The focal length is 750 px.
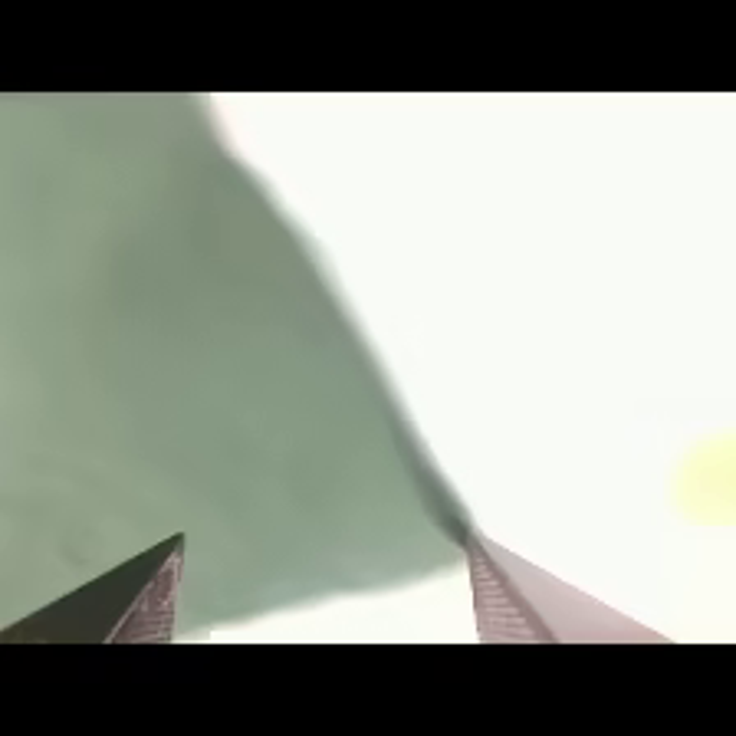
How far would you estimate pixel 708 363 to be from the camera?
184 mm

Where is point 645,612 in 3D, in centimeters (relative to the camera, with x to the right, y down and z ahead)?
(9.6, 6.0, 22.2)

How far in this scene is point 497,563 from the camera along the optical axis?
17.3 cm

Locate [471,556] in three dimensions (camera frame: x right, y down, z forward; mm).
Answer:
(39, 38, 191)

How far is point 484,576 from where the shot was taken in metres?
0.18

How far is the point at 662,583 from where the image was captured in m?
0.21

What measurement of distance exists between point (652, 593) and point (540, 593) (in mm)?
82

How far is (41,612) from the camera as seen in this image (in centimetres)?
14.3

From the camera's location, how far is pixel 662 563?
0.698ft

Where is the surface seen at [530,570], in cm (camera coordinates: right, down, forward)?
(4.7, 3.6, 16.8)

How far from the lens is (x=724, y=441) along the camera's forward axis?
0.19m

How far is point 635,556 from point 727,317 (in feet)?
0.25

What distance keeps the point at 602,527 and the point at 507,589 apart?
0.07 m

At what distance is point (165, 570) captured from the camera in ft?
0.57

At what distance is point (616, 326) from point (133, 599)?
0.445ft

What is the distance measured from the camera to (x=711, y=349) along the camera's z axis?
183 millimetres
